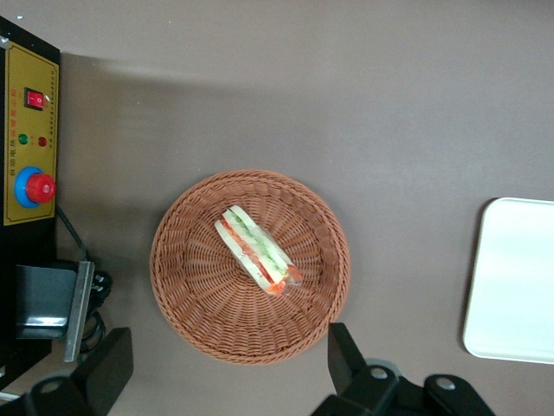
The camera sees the basket near [186, 295] at a depth of 53 centimeters.
Measured in 3D, the distance from the basket near [186, 295] to the spot at [366, 71] is 45 centimeters.
Relative to the camera, the spot at [216, 321] sits at a depth of 54 centimeters.
The spot at [253, 54] lies at roughly 51 centimeters from the camera.
